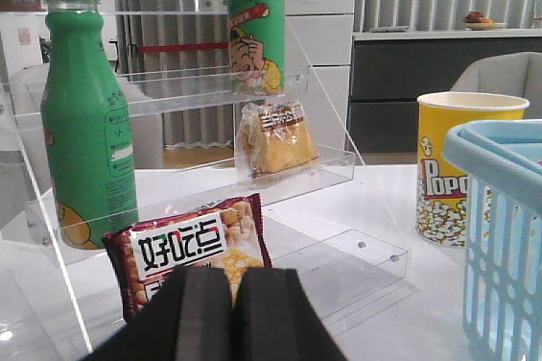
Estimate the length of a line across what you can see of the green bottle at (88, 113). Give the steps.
Physical size ≈ 6.3 cm
Endpoints: (42, 120), (128, 108)
Size in pixels = √((128 - 42)² + (120 - 108)²) = 87 px
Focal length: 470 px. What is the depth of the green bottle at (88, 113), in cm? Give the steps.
Depth = focal length · physical size / size in pixels = 470 · 6.3 / 87 = 34.0 cm
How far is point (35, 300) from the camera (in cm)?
50.2
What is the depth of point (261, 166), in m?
0.497
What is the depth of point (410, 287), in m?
0.509
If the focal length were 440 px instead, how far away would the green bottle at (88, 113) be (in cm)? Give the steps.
Depth = focal length · physical size / size in pixels = 440 · 6.3 / 87 = 31.9 cm
